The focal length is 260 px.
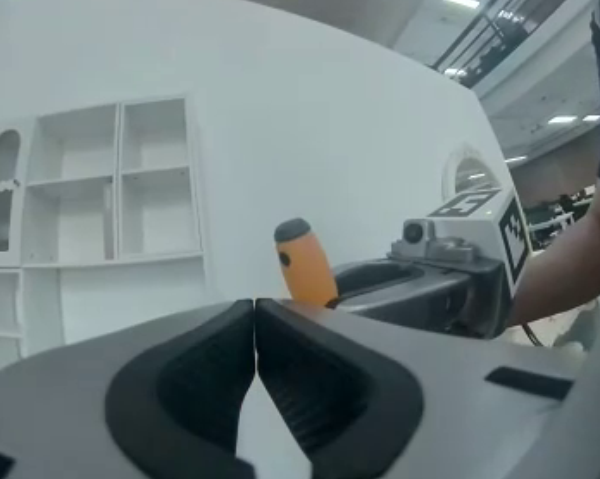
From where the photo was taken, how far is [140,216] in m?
0.968

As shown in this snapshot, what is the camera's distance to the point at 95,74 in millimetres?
960

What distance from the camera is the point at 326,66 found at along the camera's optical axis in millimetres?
1368

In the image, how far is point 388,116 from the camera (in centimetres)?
144.0

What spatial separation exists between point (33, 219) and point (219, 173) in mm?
833

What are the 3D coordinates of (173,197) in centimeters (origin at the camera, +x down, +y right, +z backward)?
(-17.2, -55.5, -104.6)

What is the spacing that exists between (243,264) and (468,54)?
6.756 meters

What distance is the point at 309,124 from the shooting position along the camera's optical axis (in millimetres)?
1281

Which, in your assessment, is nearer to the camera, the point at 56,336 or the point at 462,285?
the point at 462,285

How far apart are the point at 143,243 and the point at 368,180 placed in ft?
3.686

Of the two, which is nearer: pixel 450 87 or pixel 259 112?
pixel 259 112

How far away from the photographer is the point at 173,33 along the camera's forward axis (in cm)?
111.0

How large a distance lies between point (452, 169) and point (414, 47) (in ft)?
17.765

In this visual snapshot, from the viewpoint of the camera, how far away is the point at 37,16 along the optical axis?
0.813 m

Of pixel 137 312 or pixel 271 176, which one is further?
pixel 271 176

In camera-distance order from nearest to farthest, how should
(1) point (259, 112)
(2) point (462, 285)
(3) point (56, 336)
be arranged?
(2) point (462, 285) → (3) point (56, 336) → (1) point (259, 112)

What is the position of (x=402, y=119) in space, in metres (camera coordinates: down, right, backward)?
(-0.697, 0.652, -1.469)

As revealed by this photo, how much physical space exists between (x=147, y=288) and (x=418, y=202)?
1.402m

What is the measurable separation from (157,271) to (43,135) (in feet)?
2.653

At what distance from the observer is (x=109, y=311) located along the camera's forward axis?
0.920m

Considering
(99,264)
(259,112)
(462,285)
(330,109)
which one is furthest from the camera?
(330,109)

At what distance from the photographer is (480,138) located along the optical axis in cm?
166.9

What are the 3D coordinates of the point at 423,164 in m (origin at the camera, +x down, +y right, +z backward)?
(-0.409, 0.735, -1.463)
